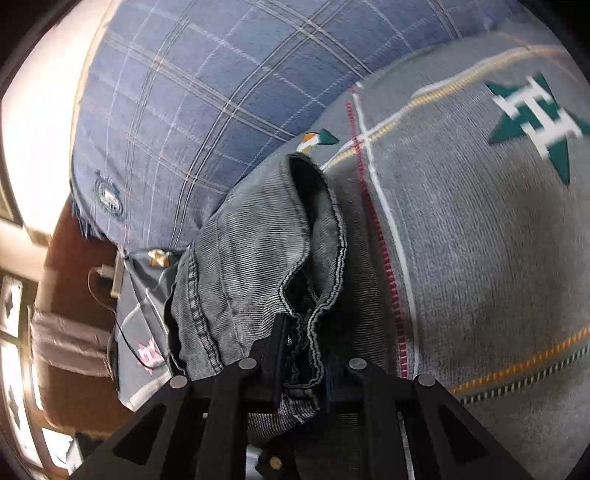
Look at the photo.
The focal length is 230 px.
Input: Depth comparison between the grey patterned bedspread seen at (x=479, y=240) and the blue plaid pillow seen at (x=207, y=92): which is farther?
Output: the blue plaid pillow
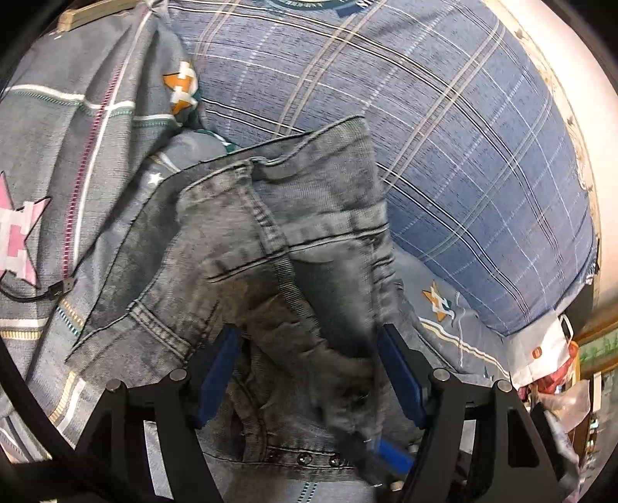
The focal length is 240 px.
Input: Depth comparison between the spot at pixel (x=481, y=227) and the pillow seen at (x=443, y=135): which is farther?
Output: the spot at pixel (x=481, y=227)
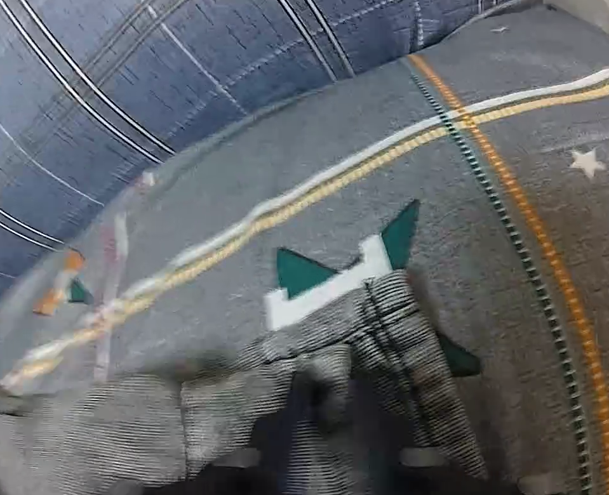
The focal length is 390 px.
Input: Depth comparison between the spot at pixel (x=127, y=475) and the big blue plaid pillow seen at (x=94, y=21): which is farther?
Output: the big blue plaid pillow seen at (x=94, y=21)
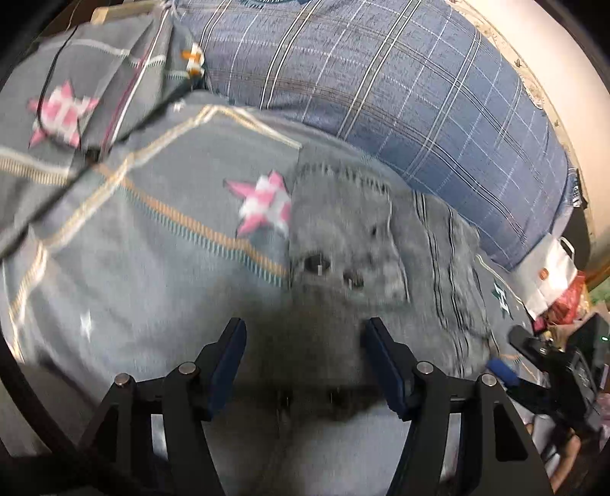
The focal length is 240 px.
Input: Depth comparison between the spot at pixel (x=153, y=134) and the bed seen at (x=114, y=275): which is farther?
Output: the spot at pixel (x=153, y=134)
